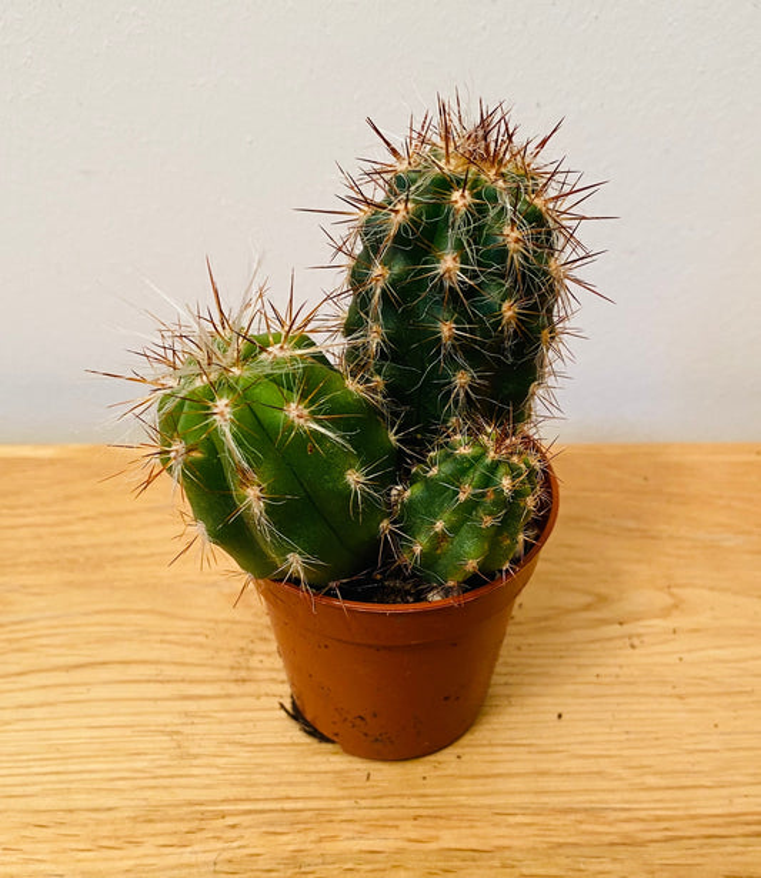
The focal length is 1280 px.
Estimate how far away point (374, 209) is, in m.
0.23
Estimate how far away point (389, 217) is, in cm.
22.0
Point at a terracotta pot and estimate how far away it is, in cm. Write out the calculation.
Pixel: (394, 660)
Endpoints: (291, 691), (506, 626)
Size in pixels = √((506 - 291)² + (691 - 626)²) = 225 px
Physical size ≈ 4.4 cm
Distance = focal length · physical size / size in pixels = 1280 · 4.4 / 225 = 25.0 cm
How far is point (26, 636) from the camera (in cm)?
29.5
